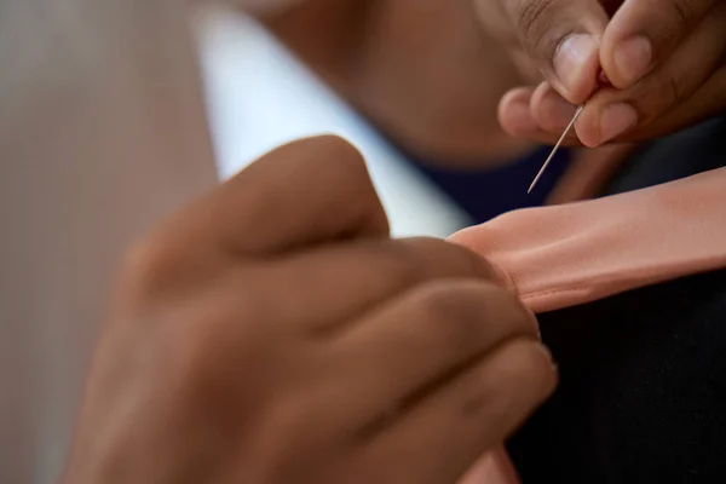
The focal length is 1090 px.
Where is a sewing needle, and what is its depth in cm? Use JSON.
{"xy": [555, 148], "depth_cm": 25.5}
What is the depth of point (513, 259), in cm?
21.9
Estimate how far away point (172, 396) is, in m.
0.161
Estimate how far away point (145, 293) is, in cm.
16.9
